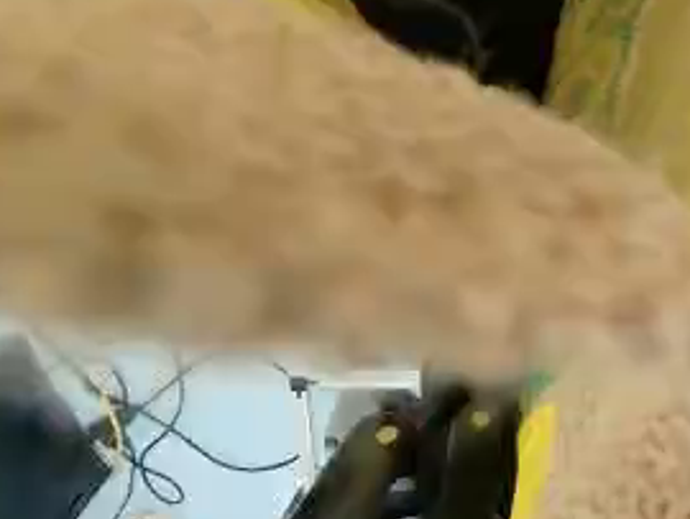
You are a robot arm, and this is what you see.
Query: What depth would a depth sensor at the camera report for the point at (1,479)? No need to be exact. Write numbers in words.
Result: one hundred sixty-six centimetres
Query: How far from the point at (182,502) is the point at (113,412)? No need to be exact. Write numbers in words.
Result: twenty-nine centimetres
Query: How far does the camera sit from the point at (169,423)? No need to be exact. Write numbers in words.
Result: one hundred seventy-two centimetres
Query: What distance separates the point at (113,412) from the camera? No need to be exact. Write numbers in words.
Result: one hundred seventy-three centimetres
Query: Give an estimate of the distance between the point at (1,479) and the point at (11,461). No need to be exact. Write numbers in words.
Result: four centimetres
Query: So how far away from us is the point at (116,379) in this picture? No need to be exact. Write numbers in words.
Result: one hundred sixty-six centimetres
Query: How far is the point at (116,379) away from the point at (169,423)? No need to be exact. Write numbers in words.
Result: seventeen centimetres
